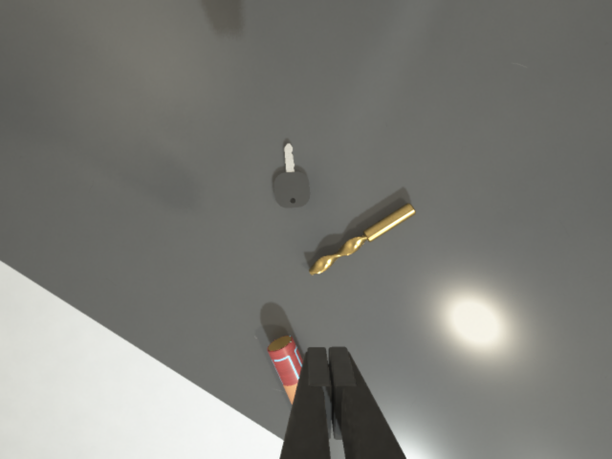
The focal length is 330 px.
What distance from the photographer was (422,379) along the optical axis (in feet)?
0.87

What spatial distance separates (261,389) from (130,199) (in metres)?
0.18

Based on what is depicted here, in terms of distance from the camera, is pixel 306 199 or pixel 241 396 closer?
pixel 306 199

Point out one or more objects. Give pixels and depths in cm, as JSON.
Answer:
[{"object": "battery", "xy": [286, 362], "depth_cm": 24.2}, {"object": "key", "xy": [291, 185], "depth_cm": 24.3}]

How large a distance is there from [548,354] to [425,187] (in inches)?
6.49

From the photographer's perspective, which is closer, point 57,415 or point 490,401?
point 490,401

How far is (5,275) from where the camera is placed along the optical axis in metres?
1.15

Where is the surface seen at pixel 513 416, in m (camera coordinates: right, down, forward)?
(0.168, 0.151, 0.268)

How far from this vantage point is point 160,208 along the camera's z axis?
9.83 inches

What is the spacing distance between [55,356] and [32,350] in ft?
0.28

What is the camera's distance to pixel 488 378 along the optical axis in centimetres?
26.4

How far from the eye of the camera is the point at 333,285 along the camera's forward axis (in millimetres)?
256

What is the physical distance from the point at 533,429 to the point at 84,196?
1.304ft

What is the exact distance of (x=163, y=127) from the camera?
24.2 cm

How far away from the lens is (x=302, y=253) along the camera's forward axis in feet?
0.83

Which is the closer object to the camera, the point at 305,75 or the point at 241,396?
the point at 305,75

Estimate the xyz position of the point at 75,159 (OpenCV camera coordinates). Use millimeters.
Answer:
(-171, -52, 246)

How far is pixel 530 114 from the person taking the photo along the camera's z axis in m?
0.24
